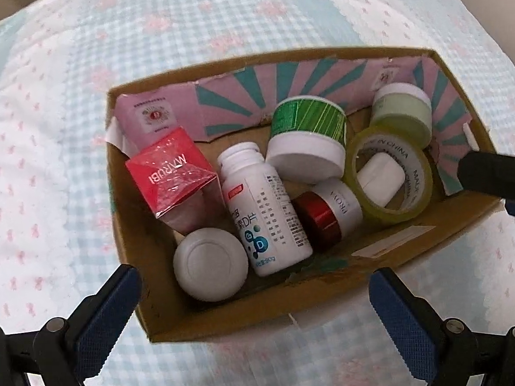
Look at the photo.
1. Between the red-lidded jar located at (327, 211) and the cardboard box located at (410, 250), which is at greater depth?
The red-lidded jar is deeper.
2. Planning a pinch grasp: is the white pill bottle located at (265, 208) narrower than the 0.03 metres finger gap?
No.
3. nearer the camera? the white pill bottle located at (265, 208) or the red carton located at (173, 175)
It's the red carton.
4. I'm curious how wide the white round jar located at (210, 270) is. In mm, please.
Maybe 57 millimetres.
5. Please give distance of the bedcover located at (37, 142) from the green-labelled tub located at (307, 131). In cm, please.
Best guess: 31.8 centimetres.
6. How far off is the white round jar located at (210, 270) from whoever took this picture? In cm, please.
Around 19.4 centimetres.
